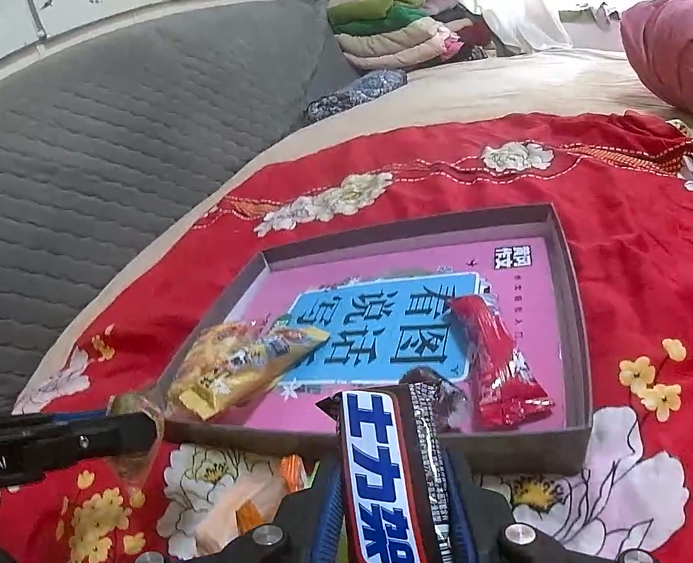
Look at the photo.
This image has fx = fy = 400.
box position in the image: (575, 318)
chocolate bar position in the image: (394, 499)
